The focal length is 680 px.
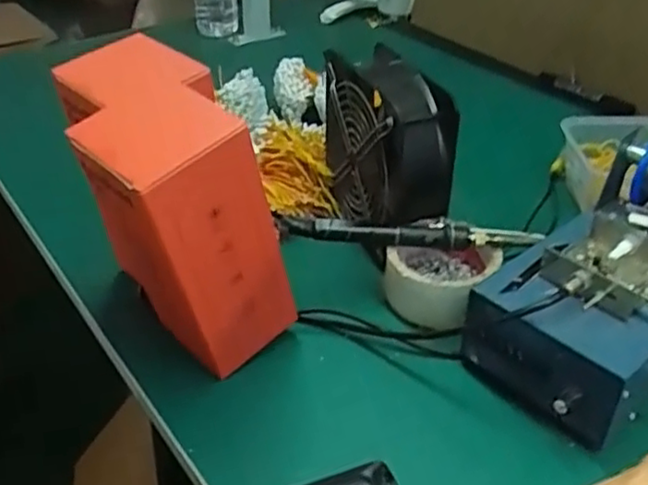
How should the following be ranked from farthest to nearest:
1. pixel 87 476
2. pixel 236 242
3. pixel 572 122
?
pixel 87 476 > pixel 572 122 > pixel 236 242

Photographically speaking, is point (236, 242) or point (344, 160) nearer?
point (236, 242)

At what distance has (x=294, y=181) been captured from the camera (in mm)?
668

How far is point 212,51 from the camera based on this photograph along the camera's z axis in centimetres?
107.8

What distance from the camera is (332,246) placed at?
0.587 m

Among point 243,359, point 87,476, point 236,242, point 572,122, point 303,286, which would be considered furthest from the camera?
point 87,476

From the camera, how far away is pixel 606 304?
0.424 metres

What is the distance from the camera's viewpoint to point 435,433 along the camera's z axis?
491 mm

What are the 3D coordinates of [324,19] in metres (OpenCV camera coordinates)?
(0.001, -0.357, 1.086)

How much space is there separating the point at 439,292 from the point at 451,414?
8.8cm

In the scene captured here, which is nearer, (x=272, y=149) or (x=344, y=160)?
(x=344, y=160)

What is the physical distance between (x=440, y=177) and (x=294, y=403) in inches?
8.17

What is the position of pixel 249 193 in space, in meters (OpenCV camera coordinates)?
(-0.044, -0.029, 0.405)

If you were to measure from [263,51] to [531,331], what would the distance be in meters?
0.766

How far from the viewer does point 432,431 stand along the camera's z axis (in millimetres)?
492

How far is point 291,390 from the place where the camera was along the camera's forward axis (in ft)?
1.638

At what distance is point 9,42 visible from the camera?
1.656 metres

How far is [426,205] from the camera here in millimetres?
545

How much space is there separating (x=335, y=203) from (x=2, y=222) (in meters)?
0.814

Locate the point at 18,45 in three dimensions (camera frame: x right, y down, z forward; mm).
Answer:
(-724, -466, 1606)

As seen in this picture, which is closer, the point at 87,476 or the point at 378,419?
the point at 378,419

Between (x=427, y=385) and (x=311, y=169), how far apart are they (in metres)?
0.261

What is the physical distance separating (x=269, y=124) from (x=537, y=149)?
0.287m
